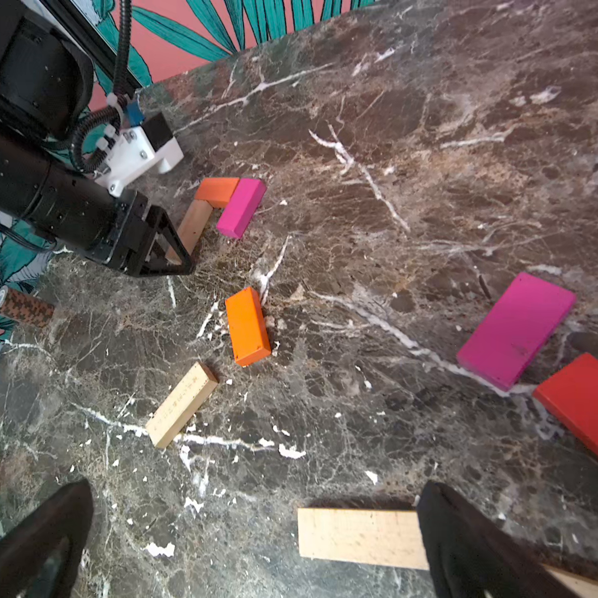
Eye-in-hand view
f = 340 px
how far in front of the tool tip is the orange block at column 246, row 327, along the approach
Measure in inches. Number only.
7.5
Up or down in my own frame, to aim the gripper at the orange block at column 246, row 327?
down
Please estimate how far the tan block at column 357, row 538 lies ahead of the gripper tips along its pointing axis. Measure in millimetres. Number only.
54
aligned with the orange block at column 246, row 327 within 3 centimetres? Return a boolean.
False
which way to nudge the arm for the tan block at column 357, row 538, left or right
right
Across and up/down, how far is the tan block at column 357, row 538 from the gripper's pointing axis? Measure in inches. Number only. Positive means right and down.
[2.3, 4.3]
